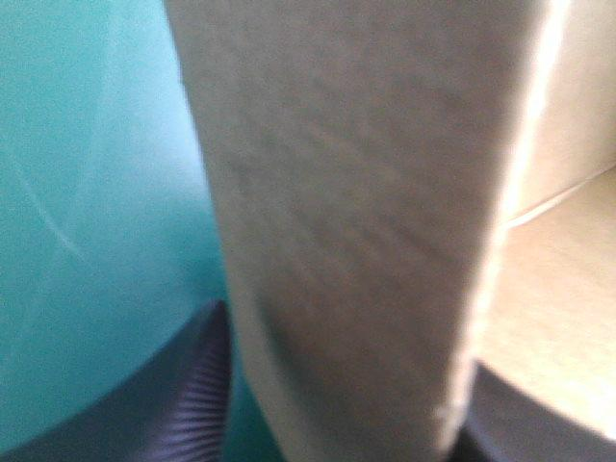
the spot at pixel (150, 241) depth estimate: 282 millimeters
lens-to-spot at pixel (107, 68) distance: 285 millimeters
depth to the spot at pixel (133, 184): 282 millimeters
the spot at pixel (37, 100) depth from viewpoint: 272 millimeters
